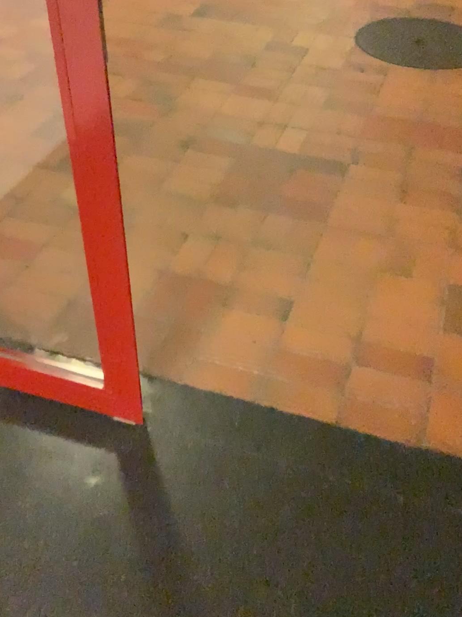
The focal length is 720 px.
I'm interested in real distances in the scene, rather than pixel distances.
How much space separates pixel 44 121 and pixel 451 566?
2.02 metres

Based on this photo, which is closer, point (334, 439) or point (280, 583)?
point (280, 583)

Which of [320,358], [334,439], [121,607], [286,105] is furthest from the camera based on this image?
[286,105]

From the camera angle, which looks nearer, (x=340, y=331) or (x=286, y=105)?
(x=340, y=331)

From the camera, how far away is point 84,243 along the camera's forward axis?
1392 millimetres

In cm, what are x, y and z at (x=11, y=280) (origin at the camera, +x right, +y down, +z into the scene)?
(-65, -8, 212)

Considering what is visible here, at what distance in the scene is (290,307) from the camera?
6.72 feet

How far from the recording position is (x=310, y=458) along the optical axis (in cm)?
167

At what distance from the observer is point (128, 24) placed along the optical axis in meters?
3.76

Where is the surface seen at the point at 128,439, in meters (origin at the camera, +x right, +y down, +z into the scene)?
(-0.24, 0.30, 1.71)

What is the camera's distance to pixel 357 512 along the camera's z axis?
61.5 inches

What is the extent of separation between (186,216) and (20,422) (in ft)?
3.04

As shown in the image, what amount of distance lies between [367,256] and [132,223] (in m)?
0.76

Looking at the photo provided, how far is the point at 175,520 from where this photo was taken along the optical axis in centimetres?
155

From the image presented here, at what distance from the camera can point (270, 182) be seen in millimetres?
2547

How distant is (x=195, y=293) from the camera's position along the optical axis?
2088 mm

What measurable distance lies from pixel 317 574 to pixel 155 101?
85.4 inches

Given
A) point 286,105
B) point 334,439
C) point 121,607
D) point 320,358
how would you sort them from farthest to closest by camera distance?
1. point 286,105
2. point 320,358
3. point 334,439
4. point 121,607

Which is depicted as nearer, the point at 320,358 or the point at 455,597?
the point at 455,597

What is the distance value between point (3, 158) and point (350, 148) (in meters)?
1.28

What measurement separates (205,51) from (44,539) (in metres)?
2.62

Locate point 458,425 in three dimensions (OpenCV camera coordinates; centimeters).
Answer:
(54, 28, 174)

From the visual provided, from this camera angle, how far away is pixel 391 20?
3.82 metres
